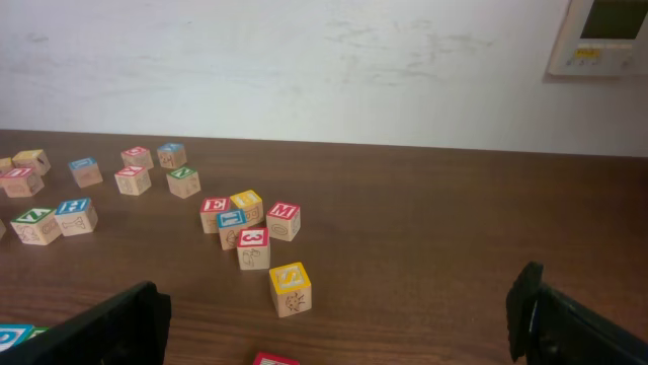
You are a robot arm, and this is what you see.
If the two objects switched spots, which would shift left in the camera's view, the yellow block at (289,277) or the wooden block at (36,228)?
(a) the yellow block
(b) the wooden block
(a)
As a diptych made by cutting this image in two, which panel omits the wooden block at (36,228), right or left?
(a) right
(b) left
(a)
